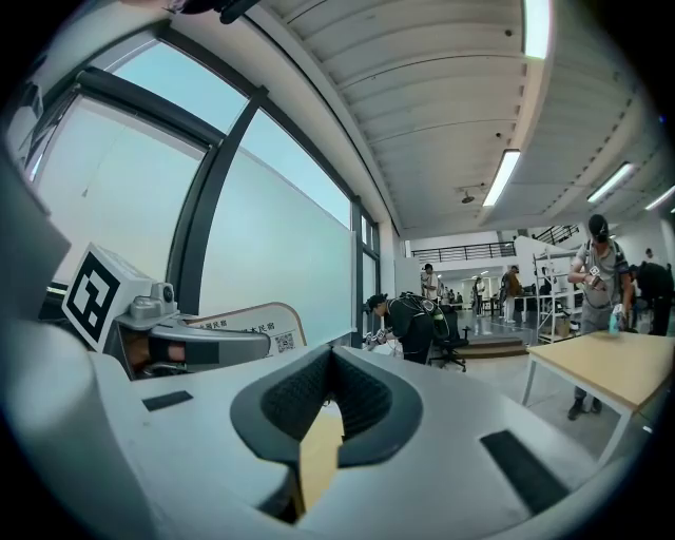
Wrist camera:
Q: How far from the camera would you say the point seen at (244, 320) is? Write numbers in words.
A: Fifteen centimetres
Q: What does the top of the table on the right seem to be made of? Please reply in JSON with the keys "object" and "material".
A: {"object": "table top", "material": "wood or wood-look board"}
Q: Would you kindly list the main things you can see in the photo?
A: I can see a grey gripper device, a black-and-white marker, large windows, ceiling lights, several people, a light-topped table, an office chair, a white shelving rack and a sign with a QR code.
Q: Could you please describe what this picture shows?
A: This is a fisheye view from a gripper device in a bright, spacious indoor room with tall windows, where several people are standing or bending over as they work.
